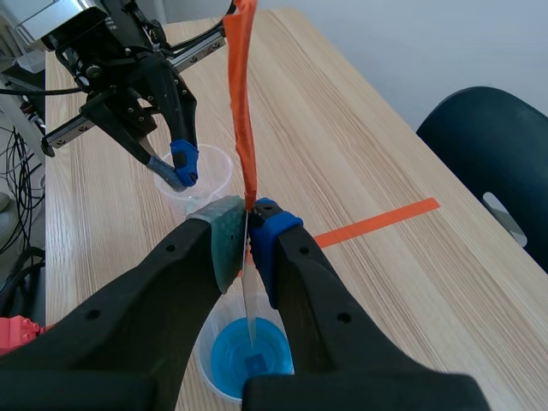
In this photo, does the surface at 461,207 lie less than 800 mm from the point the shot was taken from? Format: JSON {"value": true}
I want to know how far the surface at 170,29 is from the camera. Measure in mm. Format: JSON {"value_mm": 788}
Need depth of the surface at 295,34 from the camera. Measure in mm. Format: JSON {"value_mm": 781}
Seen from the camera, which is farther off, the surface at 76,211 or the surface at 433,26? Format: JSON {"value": "surface at 433,26"}
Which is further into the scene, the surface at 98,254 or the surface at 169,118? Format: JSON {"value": "surface at 98,254"}
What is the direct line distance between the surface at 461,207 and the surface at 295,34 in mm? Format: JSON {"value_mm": 547}
